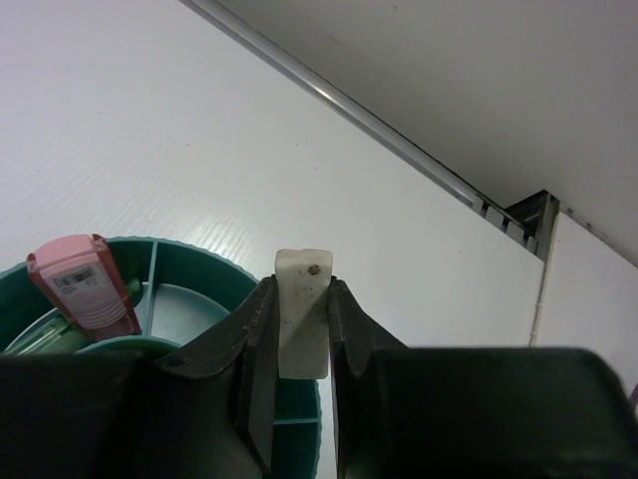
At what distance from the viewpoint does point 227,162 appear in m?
0.30

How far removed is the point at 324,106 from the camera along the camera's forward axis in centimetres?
35.2

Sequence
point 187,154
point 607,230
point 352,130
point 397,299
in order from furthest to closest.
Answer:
1. point 607,230
2. point 352,130
3. point 397,299
4. point 187,154

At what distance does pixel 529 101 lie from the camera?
340 millimetres

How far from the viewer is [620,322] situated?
0.40 meters

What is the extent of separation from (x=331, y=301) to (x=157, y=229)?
178 millimetres

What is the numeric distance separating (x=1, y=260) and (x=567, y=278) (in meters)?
0.46

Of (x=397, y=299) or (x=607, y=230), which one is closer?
(x=397, y=299)

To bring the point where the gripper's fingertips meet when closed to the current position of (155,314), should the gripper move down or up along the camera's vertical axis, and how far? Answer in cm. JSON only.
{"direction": "down", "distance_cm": 2.4}

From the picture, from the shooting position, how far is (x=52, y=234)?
0.771ft

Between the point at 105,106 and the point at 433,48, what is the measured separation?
26.9cm

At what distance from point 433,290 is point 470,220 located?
0.09 m

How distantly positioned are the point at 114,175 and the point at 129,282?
0.384ft

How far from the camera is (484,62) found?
1.084 ft

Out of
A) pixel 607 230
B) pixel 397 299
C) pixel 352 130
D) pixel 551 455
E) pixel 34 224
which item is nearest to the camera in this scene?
pixel 551 455

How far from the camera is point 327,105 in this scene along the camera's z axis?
1.178 ft

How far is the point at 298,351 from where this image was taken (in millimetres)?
149

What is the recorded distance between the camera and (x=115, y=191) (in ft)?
0.84

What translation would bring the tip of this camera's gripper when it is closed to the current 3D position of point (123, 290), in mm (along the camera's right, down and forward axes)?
(-76, 3, 12)

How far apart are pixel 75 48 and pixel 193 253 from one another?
216 mm

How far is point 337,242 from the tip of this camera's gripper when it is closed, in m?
0.16

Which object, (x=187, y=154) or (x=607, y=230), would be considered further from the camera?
(x=607, y=230)

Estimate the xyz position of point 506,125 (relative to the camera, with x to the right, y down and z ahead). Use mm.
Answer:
(175, -109, 369)

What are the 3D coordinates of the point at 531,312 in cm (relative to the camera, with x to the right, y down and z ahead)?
(19.5, 6.8, 36.2)

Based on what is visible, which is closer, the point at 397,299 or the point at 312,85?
the point at 397,299

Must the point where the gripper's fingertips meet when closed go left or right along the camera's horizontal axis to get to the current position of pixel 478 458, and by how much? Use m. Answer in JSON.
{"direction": "right", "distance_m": 0.018}

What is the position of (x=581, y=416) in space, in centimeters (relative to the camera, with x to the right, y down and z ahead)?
(2.0, 1.4, 3.1)
